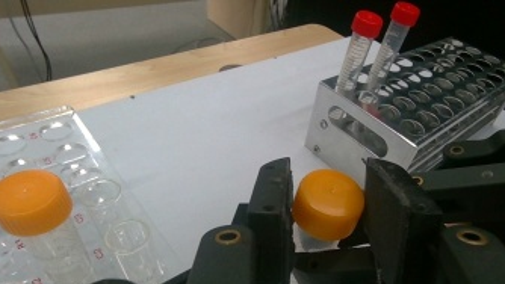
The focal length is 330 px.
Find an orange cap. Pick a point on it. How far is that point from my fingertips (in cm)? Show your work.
Where the fingertips would meet: at (323, 187), depth ≈ 11.2 cm
Orange cap: at (327, 204), depth ≈ 9.6 cm
Ahead = object depth - fingertip depth = 9.6 - 11.2 = -1.6 cm
Right of the fingertips ≈ 0.0 cm
Down from the fingertips ≈ 0.5 cm
Straight-line distance = √(ahead² + right² + down²) = √((-1.6)² + 0.0² + 0.5²) = 1.7 cm
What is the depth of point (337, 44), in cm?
52.2
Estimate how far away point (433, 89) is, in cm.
30.3
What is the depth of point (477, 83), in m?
0.325
